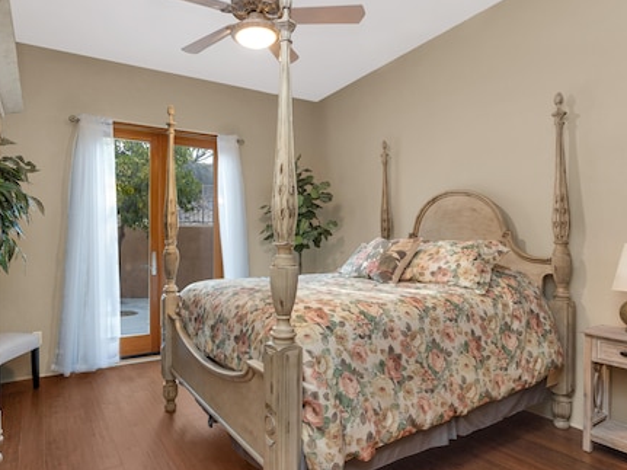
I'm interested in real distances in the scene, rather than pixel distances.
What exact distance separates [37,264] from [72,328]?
0.63 meters

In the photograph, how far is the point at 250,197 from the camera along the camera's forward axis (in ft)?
15.1

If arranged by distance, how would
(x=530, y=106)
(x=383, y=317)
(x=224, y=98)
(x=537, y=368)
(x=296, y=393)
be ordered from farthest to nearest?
(x=224, y=98) > (x=530, y=106) > (x=537, y=368) > (x=383, y=317) > (x=296, y=393)

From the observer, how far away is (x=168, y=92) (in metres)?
4.05

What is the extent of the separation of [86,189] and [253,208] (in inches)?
67.5

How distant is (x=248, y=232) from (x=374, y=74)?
2073mm

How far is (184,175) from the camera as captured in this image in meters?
4.30

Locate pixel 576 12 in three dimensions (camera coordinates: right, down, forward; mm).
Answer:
(1625, -1387, 2774)

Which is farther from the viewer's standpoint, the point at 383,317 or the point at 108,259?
the point at 108,259

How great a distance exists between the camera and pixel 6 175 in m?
2.81

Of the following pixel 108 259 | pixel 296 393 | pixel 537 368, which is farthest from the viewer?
pixel 108 259

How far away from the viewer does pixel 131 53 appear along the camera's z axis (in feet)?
11.8

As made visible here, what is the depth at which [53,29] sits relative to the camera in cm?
313

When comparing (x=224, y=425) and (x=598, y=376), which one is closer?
(x=224, y=425)

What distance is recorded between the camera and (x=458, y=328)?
2.16 m

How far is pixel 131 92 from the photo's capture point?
12.7 feet

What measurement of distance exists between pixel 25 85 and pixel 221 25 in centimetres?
176

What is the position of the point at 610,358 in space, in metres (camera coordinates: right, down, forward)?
(1.53, 0.64, 2.32)

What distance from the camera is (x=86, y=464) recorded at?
6.82ft

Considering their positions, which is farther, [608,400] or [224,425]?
[608,400]

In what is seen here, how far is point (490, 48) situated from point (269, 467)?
3.16 metres

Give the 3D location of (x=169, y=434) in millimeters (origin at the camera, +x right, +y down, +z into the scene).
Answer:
(-876, 1204, 2455)

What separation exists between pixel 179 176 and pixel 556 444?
3758mm
